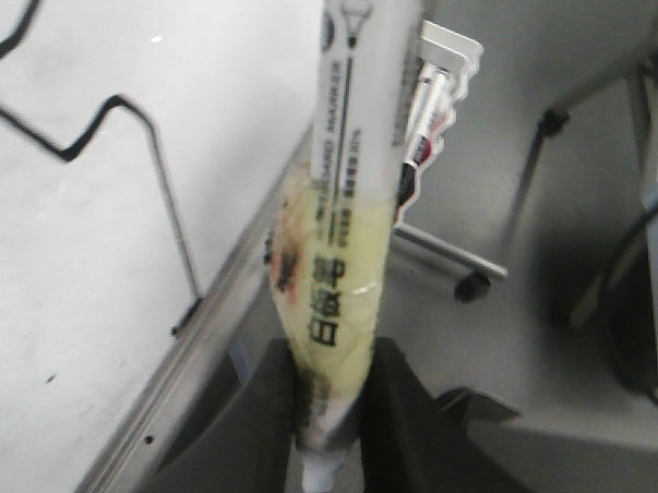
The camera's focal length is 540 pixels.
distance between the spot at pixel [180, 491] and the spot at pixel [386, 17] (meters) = 0.062
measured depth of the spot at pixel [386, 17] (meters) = 0.068
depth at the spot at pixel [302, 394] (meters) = 0.098
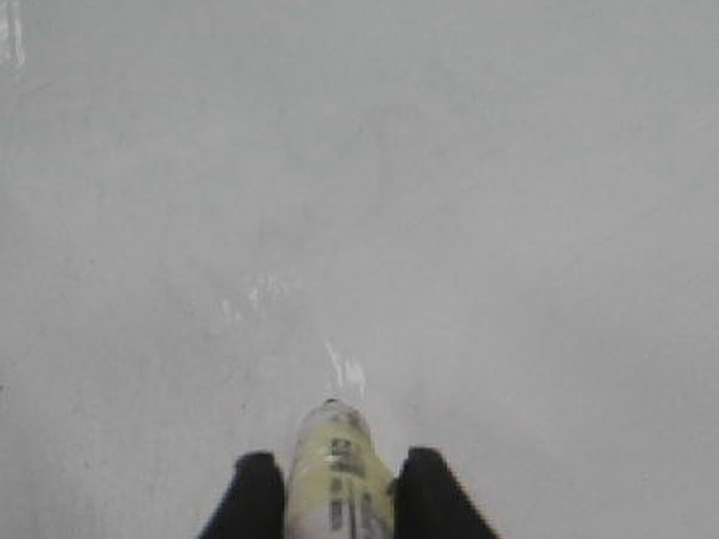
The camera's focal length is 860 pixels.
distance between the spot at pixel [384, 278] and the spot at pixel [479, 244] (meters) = 0.031
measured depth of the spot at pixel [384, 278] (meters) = 0.262
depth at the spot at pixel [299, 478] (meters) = 0.112
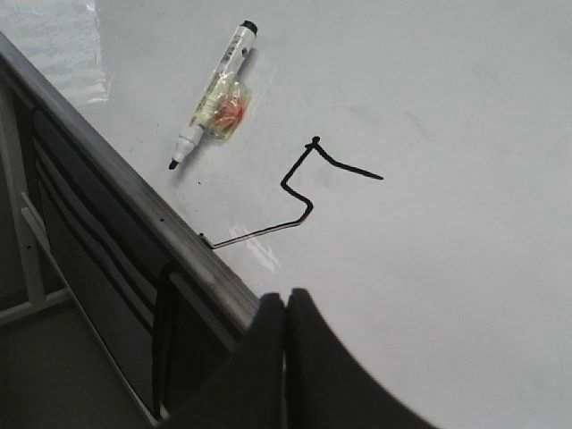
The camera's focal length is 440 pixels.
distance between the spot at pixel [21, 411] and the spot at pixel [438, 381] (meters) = 1.179
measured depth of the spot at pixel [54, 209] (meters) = 0.695
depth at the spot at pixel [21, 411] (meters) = 1.065
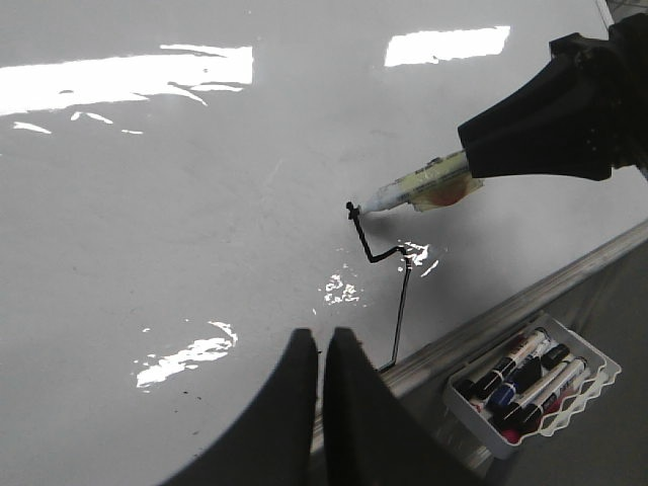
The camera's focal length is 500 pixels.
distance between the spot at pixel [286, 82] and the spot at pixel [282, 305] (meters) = 0.136
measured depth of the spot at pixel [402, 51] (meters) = 0.369
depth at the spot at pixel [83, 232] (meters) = 0.230
